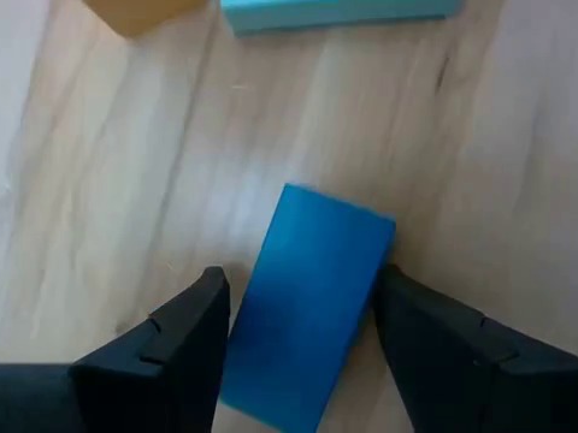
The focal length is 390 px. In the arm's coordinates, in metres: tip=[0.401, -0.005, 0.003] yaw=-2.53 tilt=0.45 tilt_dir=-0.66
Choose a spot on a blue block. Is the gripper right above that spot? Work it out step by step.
Blue block: pixel (311, 300)
Where the gripper would land: (300, 288)
Gap right in the image ≈ 0.004 m
Gap up in the image ≈ -0.001 m
Image right, in the arm's axes = (cos(yaw), sin(yaw)) = (cos(-2.53), sin(-2.53)) = (-0.819, -0.574)
Image up, in the arm's axes = (-sin(yaw), cos(yaw)) = (0.574, -0.819)
Move = gap right · image right + gap up · image up = 0.004 · (-0.819, -0.574) + (-0.001) · (0.574, -0.819) = (-0.004, -0.001) m
Target = tip + move = (0.401, -0.005) + (-0.004, -0.001) = (0.397, -0.006) m
Distance to move = √((-0.004)² + (-0.001)²) = 0.004 m
Lined up (within 0.02 m)? 0.004 < 0.02, so yes
